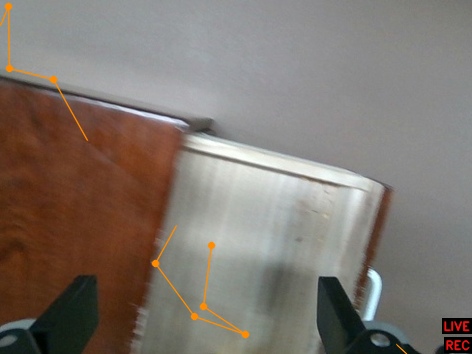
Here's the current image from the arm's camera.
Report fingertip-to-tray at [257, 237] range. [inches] Around 8 in.
